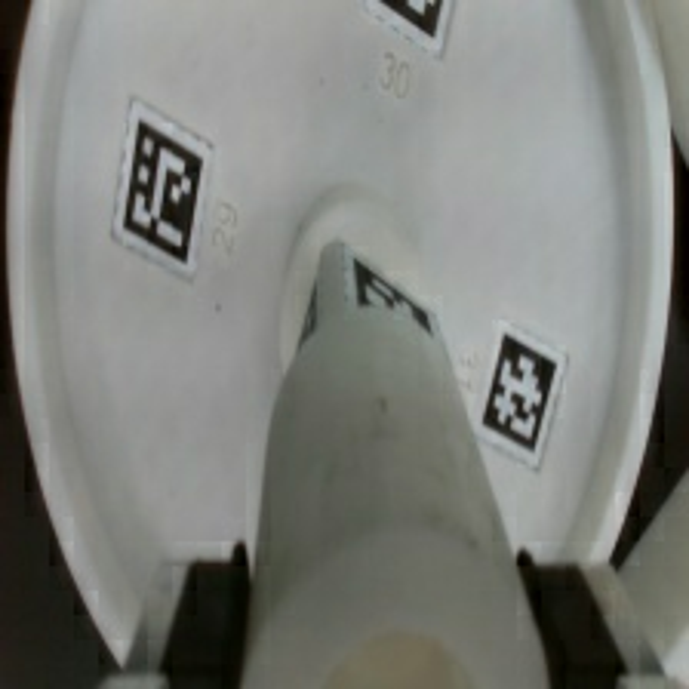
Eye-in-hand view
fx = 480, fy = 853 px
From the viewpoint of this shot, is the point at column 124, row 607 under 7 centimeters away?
Nope
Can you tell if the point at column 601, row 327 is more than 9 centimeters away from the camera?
Yep
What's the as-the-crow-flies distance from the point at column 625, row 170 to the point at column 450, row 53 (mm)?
Around 61 millimeters
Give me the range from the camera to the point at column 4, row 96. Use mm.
Around 149 millimeters
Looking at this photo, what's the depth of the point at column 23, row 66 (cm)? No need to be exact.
Around 14 centimeters
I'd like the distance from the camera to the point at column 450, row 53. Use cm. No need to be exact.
Around 15 centimeters
